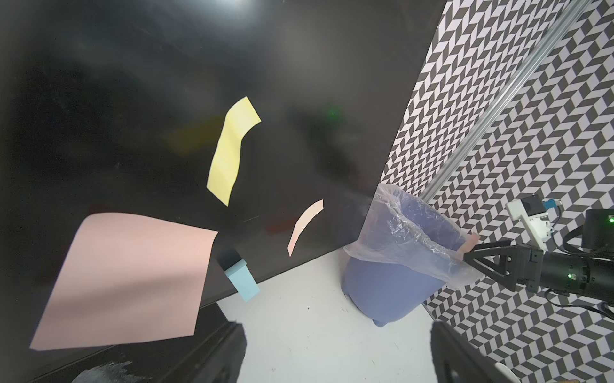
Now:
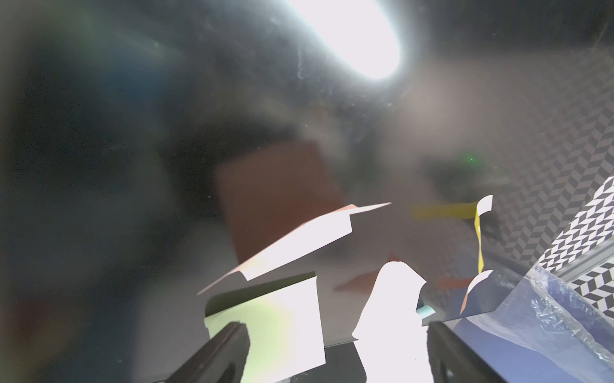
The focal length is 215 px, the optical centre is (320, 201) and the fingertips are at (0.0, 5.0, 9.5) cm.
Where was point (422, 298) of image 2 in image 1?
[237, 251]
